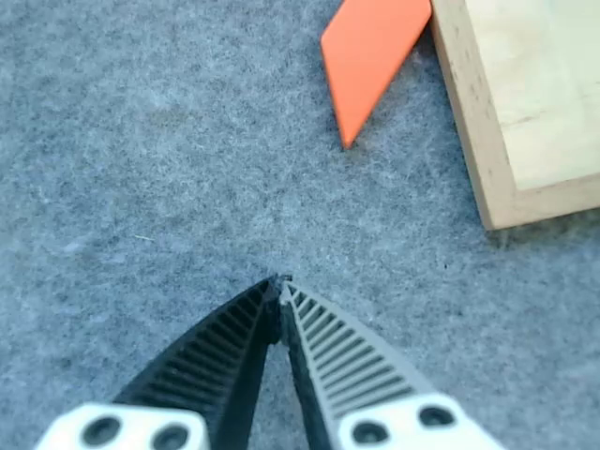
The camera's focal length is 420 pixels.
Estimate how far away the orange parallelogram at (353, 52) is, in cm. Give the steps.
Physical size ≈ 2.5 cm
Opposite edges: (323, 34), (393, 77)
Size in pixels = √((393 − 323)² + (77 − 34)²) = 82 px
Depth = focal length × physical size ÷ size in pixels = 420 × 2.5 ÷ 82 = 12.8 cm
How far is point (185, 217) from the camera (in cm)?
13.9
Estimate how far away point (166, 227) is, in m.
0.14
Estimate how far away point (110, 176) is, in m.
0.14
